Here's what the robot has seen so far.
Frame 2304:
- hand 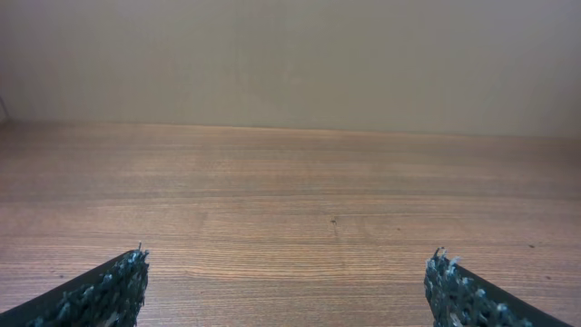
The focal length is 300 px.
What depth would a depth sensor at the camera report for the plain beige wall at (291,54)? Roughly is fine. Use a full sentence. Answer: The plain beige wall at (291,54) sits 56 centimeters from the camera.
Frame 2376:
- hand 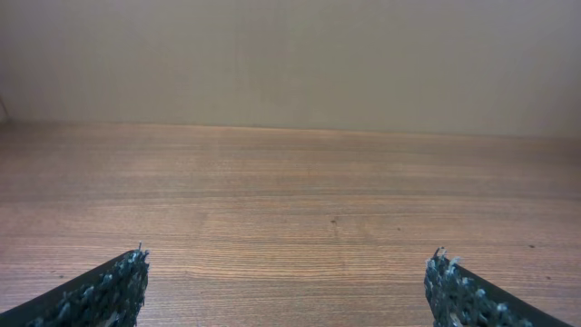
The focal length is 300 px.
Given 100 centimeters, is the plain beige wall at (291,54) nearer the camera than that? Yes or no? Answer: yes
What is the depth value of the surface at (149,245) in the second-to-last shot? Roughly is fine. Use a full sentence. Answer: The depth of the surface at (149,245) in the second-to-last shot is 33 centimeters.
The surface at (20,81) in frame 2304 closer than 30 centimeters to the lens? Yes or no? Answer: no
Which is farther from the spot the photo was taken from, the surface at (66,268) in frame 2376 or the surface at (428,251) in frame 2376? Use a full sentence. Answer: Comparing the surface at (66,268) in frame 2376 with the surface at (428,251) in frame 2376, the object at greater depth is the surface at (428,251) in frame 2376.
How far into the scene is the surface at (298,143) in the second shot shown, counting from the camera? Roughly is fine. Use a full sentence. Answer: The surface at (298,143) in the second shot shown appears at a camera distance of 57 centimeters.
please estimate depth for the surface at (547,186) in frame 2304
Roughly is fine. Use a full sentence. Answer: The estimated depth of the surface at (547,186) in frame 2304 from the camera is 48 centimeters.
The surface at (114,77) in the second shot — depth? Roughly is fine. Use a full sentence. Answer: The distance from the camera to the surface at (114,77) in the second shot is 57 centimeters.
